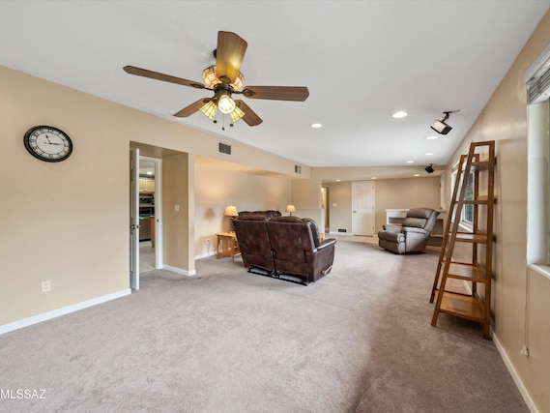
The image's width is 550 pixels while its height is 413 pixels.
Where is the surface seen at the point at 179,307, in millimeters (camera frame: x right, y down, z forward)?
(-1106, 1159, 2675)

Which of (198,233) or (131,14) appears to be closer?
(131,14)

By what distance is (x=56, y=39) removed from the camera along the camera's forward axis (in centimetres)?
171

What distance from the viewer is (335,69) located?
202 centimetres

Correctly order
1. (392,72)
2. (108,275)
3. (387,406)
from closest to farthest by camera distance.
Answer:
(387,406), (392,72), (108,275)

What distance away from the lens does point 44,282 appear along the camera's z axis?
2334mm

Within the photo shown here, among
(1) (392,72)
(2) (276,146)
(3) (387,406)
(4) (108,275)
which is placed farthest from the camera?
(2) (276,146)

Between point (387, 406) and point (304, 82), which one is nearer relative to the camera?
point (387, 406)

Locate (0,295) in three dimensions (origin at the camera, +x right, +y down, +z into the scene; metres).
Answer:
(-2.50, 0.81, 2.08)

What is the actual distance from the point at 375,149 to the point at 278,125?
2.51 metres

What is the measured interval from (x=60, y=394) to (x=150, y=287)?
189 centimetres

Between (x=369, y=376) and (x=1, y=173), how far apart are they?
349cm

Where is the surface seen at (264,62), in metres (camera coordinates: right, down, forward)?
(-0.09, -1.18, 1.92)

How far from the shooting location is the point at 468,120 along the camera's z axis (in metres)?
3.17

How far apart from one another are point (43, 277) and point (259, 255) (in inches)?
102

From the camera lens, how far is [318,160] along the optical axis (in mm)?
6381

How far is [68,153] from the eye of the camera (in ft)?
8.06

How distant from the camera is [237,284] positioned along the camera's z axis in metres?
3.43

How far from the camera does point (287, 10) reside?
1.41 metres

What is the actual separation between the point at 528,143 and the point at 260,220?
9.74 feet

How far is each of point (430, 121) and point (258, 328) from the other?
11.3 feet

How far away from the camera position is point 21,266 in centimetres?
219

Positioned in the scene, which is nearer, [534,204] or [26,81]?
[534,204]
